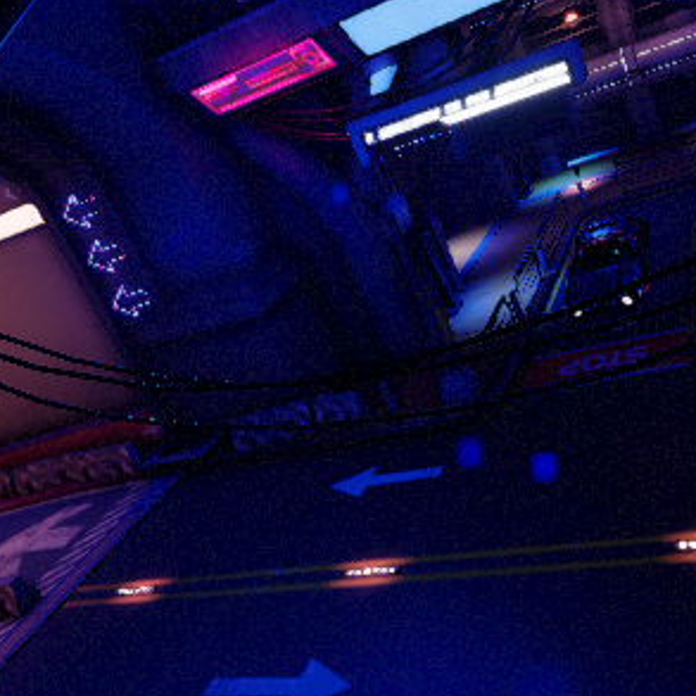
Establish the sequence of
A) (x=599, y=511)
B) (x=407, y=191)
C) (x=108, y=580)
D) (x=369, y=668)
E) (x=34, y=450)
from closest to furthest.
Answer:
(x=369, y=668)
(x=599, y=511)
(x=108, y=580)
(x=34, y=450)
(x=407, y=191)

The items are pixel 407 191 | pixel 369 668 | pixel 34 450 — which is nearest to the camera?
pixel 369 668

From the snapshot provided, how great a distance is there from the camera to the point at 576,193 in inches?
1259

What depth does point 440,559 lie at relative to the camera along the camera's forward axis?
46.1ft

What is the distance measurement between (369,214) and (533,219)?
461 inches

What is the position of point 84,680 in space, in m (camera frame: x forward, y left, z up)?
(15.67, 4.98, -6.37)

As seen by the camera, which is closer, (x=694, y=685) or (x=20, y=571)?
(x=694, y=685)

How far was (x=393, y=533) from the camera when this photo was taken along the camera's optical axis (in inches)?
609

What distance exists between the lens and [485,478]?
15743 mm

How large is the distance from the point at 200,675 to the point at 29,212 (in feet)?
50.8

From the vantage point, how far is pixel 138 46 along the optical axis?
19.4 metres

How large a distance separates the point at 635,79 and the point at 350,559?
27.2 meters

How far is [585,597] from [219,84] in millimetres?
14827

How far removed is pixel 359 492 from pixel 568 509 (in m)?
5.33

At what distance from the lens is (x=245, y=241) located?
70.6 feet

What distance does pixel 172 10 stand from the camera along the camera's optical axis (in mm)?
18830

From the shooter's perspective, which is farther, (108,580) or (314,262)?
(314,262)

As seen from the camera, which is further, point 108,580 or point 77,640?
point 108,580

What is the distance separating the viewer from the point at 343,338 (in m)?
23.7

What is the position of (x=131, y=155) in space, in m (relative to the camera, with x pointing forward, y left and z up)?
(20.38, 5.54, 5.10)

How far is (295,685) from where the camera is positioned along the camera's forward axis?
12.8 meters

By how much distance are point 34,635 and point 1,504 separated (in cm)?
972

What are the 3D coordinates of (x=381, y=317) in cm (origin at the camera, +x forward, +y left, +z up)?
(2232, -108, 96)
